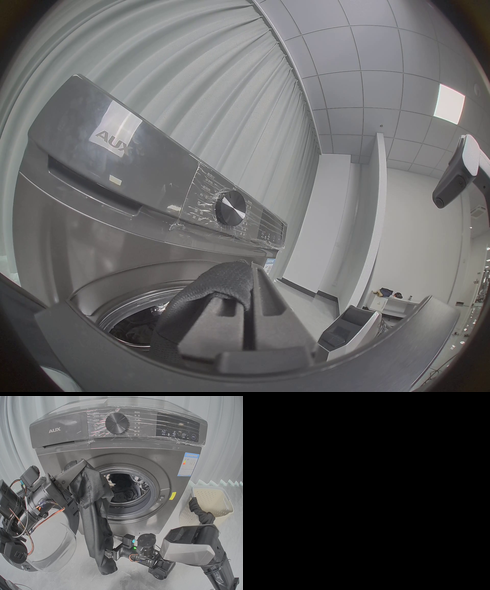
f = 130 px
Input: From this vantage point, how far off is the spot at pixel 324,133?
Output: Roughly 2.28 meters.
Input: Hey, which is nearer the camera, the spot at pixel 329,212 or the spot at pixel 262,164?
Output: The spot at pixel 262,164.
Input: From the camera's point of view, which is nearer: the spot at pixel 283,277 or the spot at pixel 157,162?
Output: The spot at pixel 157,162.
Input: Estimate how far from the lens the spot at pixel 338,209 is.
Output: Roughly 2.22 meters.
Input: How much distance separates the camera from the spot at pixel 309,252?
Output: Roughly 2.21 meters.
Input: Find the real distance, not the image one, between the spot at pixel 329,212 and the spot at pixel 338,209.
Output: Roughly 0.20 meters.
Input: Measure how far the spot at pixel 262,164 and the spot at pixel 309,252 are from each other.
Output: Roughly 2.01 meters.
